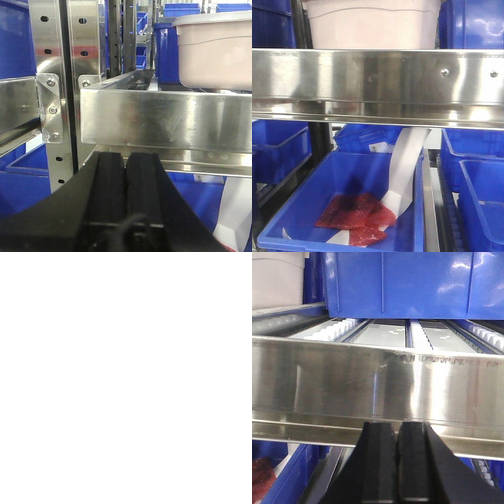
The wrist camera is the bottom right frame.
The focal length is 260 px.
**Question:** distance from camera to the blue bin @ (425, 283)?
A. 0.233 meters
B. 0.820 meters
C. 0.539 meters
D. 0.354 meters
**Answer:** C.

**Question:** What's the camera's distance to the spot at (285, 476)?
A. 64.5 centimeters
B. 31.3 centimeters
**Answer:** A.

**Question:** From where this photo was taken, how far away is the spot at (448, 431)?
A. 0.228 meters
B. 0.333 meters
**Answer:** A.

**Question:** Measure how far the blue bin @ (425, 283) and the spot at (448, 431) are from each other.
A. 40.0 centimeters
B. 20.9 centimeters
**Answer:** A.

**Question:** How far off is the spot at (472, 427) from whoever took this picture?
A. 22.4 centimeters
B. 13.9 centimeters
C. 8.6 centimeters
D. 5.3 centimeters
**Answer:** A.

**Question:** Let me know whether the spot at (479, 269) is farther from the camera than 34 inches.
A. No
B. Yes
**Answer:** A.

